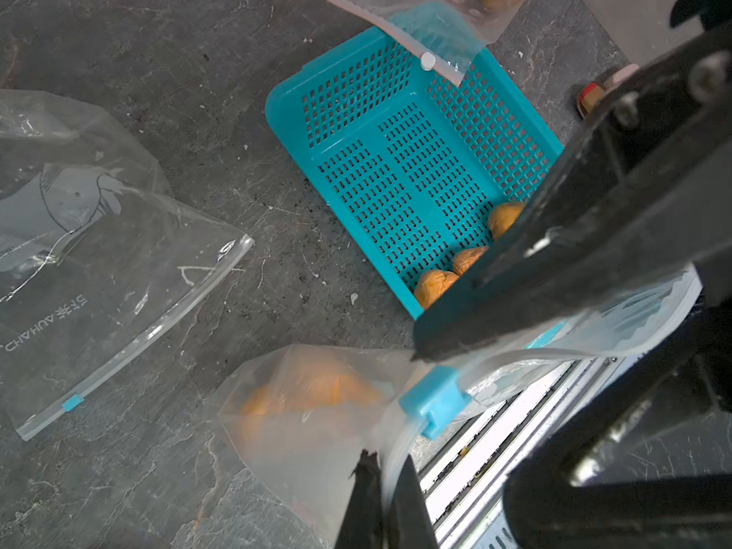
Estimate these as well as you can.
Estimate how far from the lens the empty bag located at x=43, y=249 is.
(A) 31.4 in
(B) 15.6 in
B
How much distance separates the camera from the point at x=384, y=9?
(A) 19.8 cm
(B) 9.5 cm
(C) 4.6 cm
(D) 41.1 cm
D
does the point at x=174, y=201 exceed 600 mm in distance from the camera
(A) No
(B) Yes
A
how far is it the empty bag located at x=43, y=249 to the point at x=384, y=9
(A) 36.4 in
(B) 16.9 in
B
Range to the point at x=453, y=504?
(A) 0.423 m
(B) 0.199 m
A
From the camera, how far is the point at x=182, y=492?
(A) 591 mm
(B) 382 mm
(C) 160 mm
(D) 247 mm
B
